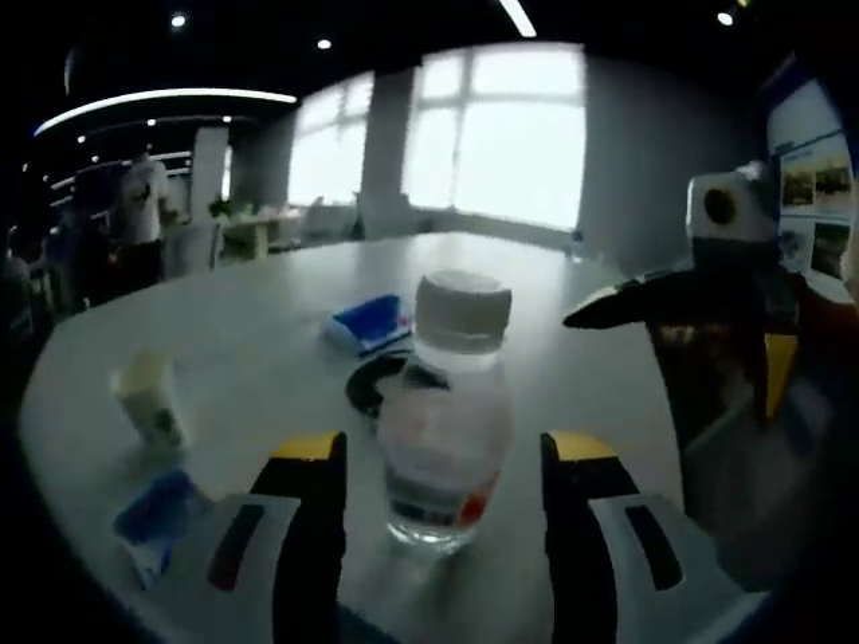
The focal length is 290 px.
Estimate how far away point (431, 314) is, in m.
0.085
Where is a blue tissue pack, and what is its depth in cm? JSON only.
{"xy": [377, 322], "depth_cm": 42.2}
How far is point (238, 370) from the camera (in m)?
0.285
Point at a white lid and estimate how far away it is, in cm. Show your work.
Position in the image: (463, 307)
Edge pixels: (416, 305), (508, 317)
Apparent size = sqrt((508 - 416)^2 + (317 - 305)^2) = 93 px
True size: about 2.9 cm
Distance from the camera = focal length * true size / apparent size = 290 * 2.9 / 93 = 9.0 cm
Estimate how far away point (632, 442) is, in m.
0.232
